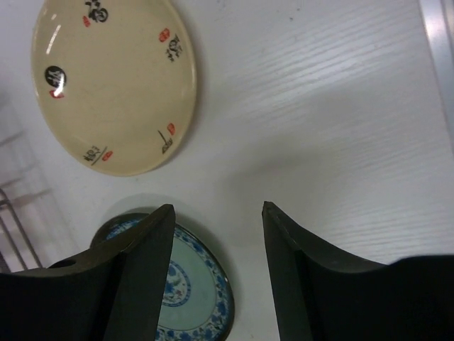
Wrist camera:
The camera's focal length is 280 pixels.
The cream plate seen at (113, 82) is how far from the camera? -> 22.7 cm
How far to the side of the end effector does the cream plate lie? -> left by 8.7 cm
